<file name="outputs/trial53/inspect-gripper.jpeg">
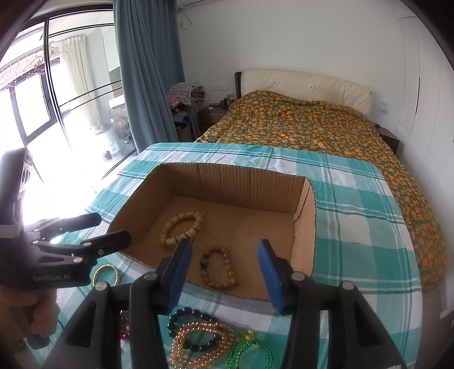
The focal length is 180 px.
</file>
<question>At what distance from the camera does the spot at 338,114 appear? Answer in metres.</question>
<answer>1.43</answer>
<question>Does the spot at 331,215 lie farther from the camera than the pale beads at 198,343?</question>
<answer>Yes</answer>
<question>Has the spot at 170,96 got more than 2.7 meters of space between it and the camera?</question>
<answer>No</answer>
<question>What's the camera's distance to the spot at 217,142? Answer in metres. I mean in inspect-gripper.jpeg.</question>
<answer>1.27</answer>
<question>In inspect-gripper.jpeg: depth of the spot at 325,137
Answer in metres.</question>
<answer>1.21</answer>
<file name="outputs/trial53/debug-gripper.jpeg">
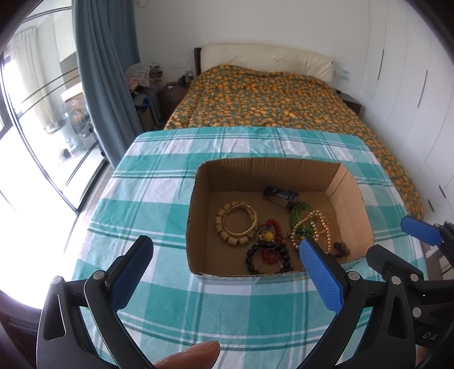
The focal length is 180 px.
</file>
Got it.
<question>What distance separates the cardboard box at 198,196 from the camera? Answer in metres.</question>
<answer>0.30</answer>
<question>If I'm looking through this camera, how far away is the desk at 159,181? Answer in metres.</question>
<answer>0.41</answer>
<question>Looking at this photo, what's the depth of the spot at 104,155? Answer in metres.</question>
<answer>1.55</answer>
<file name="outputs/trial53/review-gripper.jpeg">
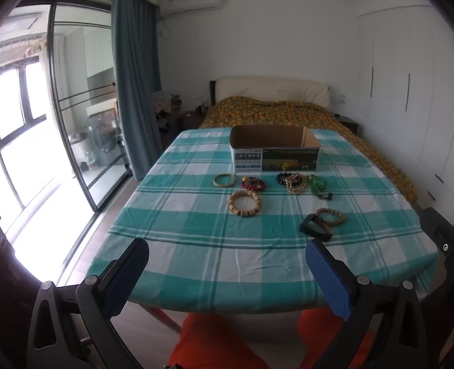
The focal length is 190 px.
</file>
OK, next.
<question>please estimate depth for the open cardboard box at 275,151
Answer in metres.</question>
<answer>0.54</answer>
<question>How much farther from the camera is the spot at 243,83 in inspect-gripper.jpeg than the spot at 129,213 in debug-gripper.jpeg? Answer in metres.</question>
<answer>1.48</answer>
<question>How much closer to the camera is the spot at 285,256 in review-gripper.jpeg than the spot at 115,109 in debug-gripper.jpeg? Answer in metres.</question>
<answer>0.95</answer>
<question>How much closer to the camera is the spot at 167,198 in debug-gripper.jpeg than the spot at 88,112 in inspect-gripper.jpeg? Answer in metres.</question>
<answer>1.64</answer>
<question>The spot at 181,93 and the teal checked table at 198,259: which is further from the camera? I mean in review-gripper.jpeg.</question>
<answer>spot at 181,93</answer>
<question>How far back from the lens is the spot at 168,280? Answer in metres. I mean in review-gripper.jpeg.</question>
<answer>0.29</answer>
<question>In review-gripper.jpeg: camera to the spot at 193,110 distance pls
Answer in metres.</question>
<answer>2.68</answer>
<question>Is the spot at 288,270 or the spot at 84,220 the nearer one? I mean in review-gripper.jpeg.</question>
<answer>spot at 288,270</answer>
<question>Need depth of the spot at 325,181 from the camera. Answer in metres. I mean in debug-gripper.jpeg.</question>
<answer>0.34</answer>
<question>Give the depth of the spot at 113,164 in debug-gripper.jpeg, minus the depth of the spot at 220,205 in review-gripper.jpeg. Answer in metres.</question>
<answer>1.08</answer>
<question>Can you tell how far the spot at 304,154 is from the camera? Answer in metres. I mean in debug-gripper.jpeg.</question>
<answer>0.46</answer>
